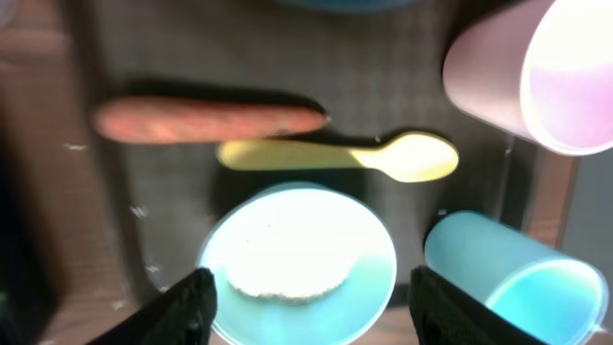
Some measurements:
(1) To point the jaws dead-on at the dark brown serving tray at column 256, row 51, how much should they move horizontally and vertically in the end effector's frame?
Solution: Adjust 3.2 centimetres to the left and 5.6 centimetres up.
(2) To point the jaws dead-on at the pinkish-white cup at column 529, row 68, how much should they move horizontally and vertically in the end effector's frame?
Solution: Adjust 9.0 centimetres to the right and 5.5 centimetres up.
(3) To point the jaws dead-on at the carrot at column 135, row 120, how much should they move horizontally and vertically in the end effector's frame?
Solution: Adjust 9.3 centimetres to the left and 2.4 centimetres up.
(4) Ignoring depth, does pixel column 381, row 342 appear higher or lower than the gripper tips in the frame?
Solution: Pixel column 381, row 342 is lower in the frame.
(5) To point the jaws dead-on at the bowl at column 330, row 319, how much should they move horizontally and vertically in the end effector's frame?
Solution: Adjust 1.6 centimetres to the right and 11.6 centimetres down.
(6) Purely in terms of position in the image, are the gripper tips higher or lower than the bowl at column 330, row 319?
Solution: In the image, the gripper tips appear higher than the bowl at column 330, row 319.
